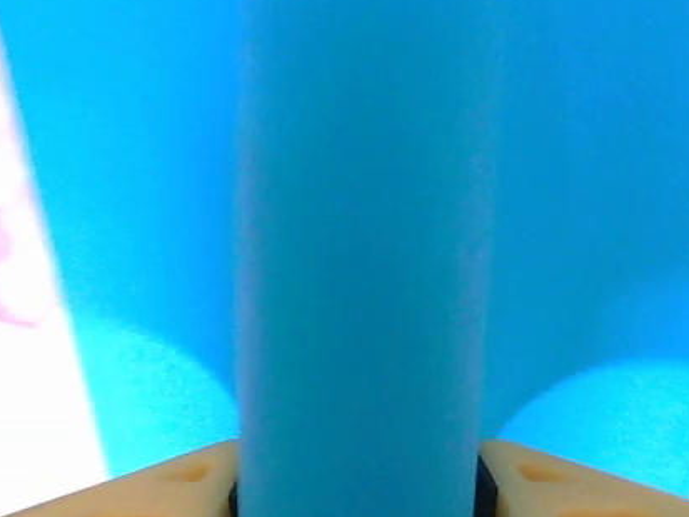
Operator: Is the camera more than 4 centimeters away from point (529, 60)?
(a) No
(b) Yes
Robot: b
Operator: Is the camera more than 27 centimeters away from point (117, 471)?
(a) No
(b) Yes
Robot: a
Operator: Is the camera more than 8 centimeters away from point (27, 499)?
(a) No
(b) Yes
Robot: b
Operator: Is the camera more than 5 centimeters away from point (541, 152)?
(a) No
(b) Yes
Robot: b
Operator: Is the camera more than 3.8 centimeters away from point (457, 324)?
(a) Yes
(b) No
Robot: a
Operator: Is the camera more than 20 centimeters away from point (109, 120)?
(a) Yes
(b) No
Robot: b
